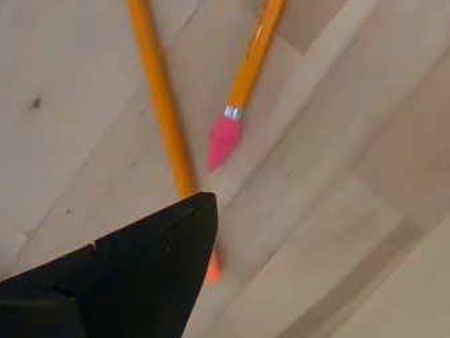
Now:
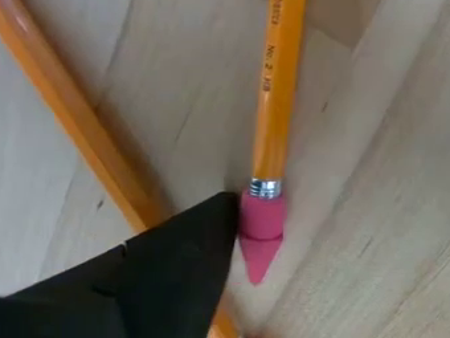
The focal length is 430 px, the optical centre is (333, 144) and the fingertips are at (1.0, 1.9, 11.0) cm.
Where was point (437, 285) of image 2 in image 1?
[325, 209]
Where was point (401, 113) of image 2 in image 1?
[318, 97]
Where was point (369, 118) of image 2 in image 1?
[301, 96]
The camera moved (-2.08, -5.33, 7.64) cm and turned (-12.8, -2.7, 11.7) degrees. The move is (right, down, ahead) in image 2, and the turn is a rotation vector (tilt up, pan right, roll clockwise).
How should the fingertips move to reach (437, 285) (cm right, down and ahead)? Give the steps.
In image 1: (325, 209)
Lens distortion: small
With the camera's turn undone = (325, 209) rotated by (12.8, 2.7, -11.7) degrees = (349, 111)
Disparity in y = 111 − 285 = -174 px
Pixels from centre = 111 − 144 = -33 px
Depth = (focal length × move down − pixels from centre × move ahead) / disparity = (430 × (-5.33) − (-33) × 7.64) / (-174) = (-2291.9 − (-252.12)) / (-174) = -2039.78 / (-174) = 11.7 cm
Right of the camera = (x − centre x) × depth / focal length = (437 − 333) × 11.7 / 430 = 2.8 cm
Down from the camera = (y − centre y) × depth / focal length = (285 − 144) × 11.7 / 430 = 3.8 cm
From the fingertips = (right, down, depth) − fingertips = (2.8, 3.8, 11.7) − (1.0, 1.9, 11.0) = (1.8, 1.9, 0.7) cm
Between the fingers? no
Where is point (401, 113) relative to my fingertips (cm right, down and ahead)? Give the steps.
In image 1: (318, 97)
Lens distortion: small
With the camera's turn undone = (318, 97) rotated by (12.8, 2.7, -11.7) degrees = (318, -1)
Disparity in y = -1 − 113 = -114 px
Pixels from centre = -1 − 144 = -145 px
Depth = (focal length × move down − pixels from centre × move ahead) / disparity = (430 × (-5.33) − (-145) × 7.64) / (-114) = (-2291.9 − (-1107.8)) / (-114) = -1184.1 / (-114) = 10.4 cm
Right of the camera = (x − centre x) × depth / focal length = (401 − 333) × 10.4 / 430 = 1.6 cm
Down from the camera = (y − centre y) × depth / focal length = (113 − 144) × 10.4 / 430 = -0.7 cm
From the fingertips = (right, down, depth) − fingertips = (1.6, -0.7, 10.4) − (1.0, 1.9, 11.0) = (0.6, -2.6, -0.6) cm
Between the fingers? no
